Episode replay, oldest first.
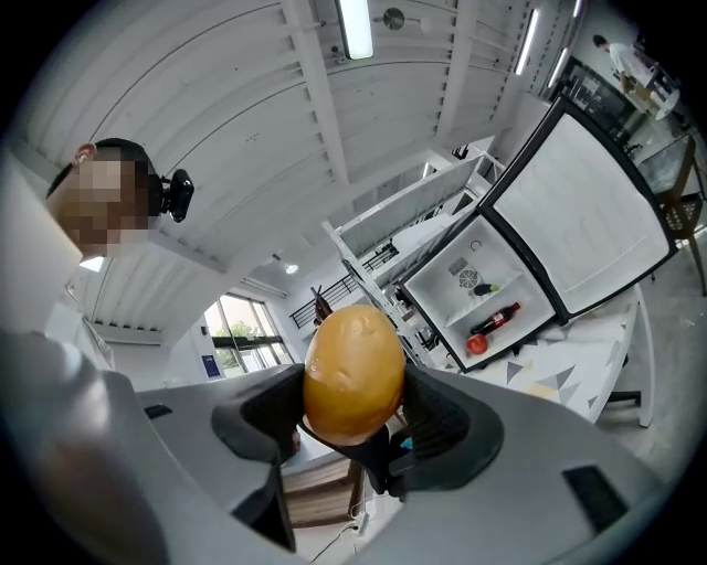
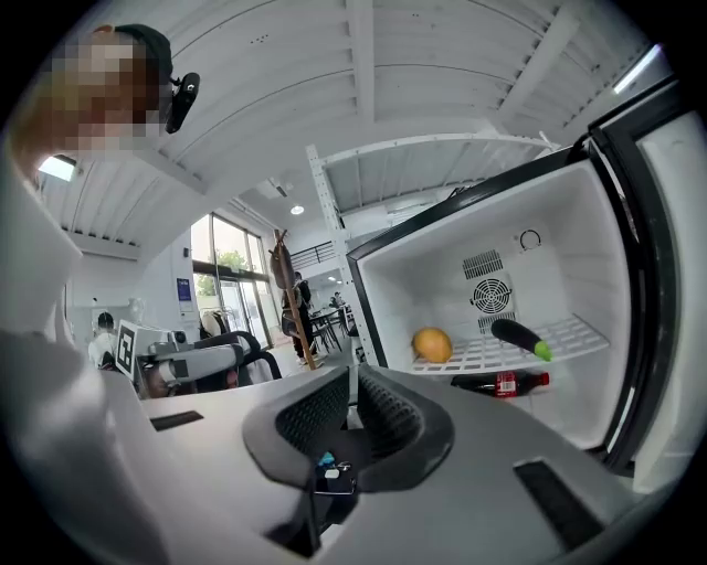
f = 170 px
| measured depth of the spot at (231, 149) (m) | 1.14 |
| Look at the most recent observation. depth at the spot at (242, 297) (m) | 4.30 |
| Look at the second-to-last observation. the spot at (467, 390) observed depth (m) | 0.06 |
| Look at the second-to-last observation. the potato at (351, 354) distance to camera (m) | 0.09 |
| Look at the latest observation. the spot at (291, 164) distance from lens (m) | 1.40 |
